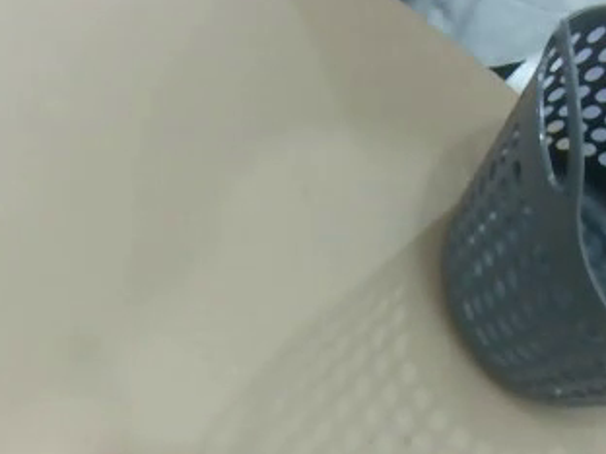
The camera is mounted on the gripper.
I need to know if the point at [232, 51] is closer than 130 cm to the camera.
Yes.
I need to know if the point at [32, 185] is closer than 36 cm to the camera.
No.
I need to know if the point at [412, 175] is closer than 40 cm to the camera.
No.
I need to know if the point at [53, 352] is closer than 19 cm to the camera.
No.
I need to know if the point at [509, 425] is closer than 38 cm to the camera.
No.
